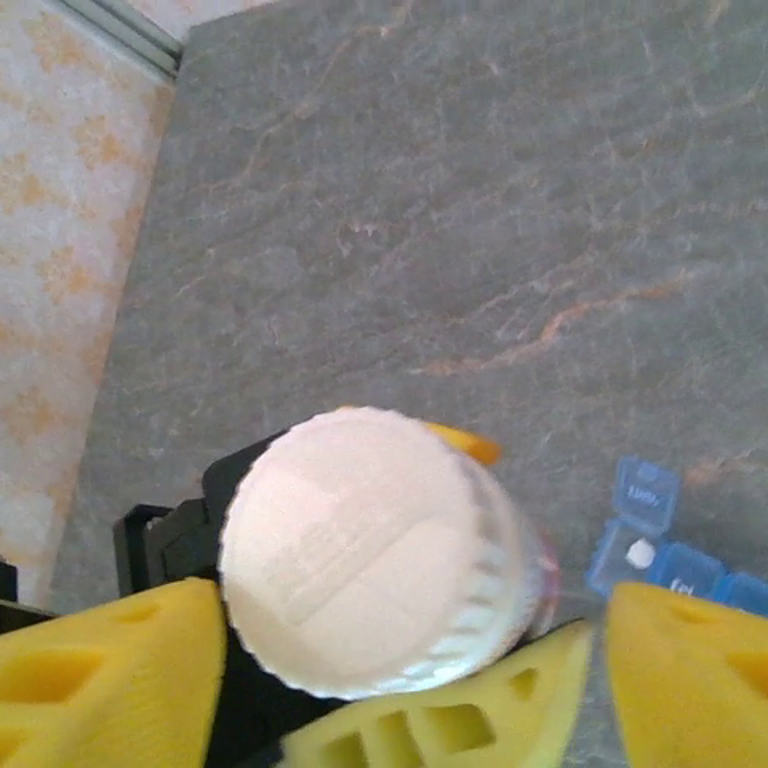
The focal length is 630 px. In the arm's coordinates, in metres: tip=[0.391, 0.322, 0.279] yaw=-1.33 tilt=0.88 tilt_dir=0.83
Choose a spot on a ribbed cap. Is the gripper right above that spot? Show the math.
Ribbed cap: at (359, 568)
Going straight down, the gripper lands at: (415, 613)
Gap right in the picture: about -0.001 m
Gap up in the picture: about 0.008 m
Picture right, in the arm's axes = (cos(yaw), sin(yaw)) = (cos(-1.33), sin(-1.33)) = (0.238, -0.971)
Picture up, in the arm's axes = (-sin(yaw), cos(yaw)) = (0.971, 0.238)
Move = gap right * picture right + gap up * picture up = -0.001 * (0.238, -0.971) + 0.008 * (0.971, 0.238) = (0.008, 0.003) m
Target = tip + move = (0.391, 0.322) + (0.008, 0.003) = (0.399, 0.325) m
Length of the move = sqrt(0.008^2 + 0.003^2) = 0.009 m
Lined up (within 0.02 m)? 0.009 < 0.02, so yes
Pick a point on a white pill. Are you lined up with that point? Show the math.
White pill: at (639, 554)
Going straight down, the gripper lands at: (415, 613)
Gap right in the picture: about -0.031 m (as if seen from straight overhead; perspective puts the point's pixel right of the landing spot)
Gap up in the picture: about 0.001 m
Picture right, in the arm's axes = (cos(yaw), sin(yaw)) = (cos(-1.33), sin(-1.33)) = (0.238, -0.971)
Picture up, in the arm's axes = (-sin(yaw), cos(yaw)) = (0.971, 0.238)
Move = gap right * picture right + gap up * picture up = -0.031 * (0.238, -0.971) + 0.001 * (0.971, 0.238) = (-0.006, 0.030) m
Target = tip + move = (0.391, 0.322) + (-0.006, 0.030) = (0.385, 0.352) m
Length of the move = sqrt((-0.006)^2 + 0.030^2) = 0.031 m
Lined up (within 0.02 m)? 0.031 >= 0.02, so no
